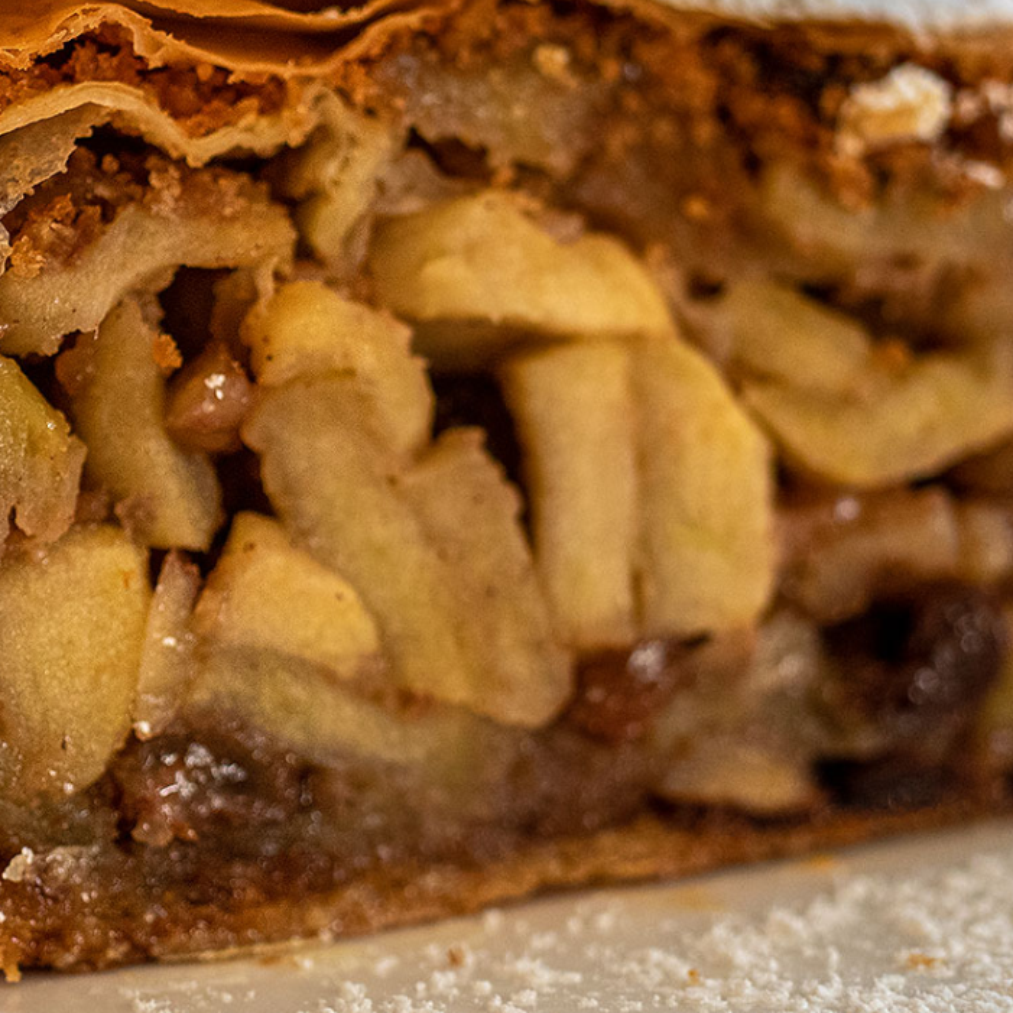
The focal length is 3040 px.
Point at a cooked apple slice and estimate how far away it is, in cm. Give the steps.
Location: (389, 518)
Endpoints: (269, 298), (531, 720)
Span in the image = sqrt((531 - 269)**2 + (720 - 298)**2) = 497 px
Real span ~ 2.7 cm
Distance = focal length * real span / span in the image = 3040 * 2.7 / 497 = 16.5 cm
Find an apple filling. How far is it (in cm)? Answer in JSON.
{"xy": [494, 474], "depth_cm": 16.5}
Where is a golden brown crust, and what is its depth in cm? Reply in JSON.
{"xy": [216, 72], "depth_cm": 15.6}
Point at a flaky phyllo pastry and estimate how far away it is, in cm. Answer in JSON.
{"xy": [393, 392], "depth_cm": 16.3}
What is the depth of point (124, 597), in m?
0.16
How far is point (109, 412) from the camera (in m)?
0.16
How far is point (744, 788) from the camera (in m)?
0.17
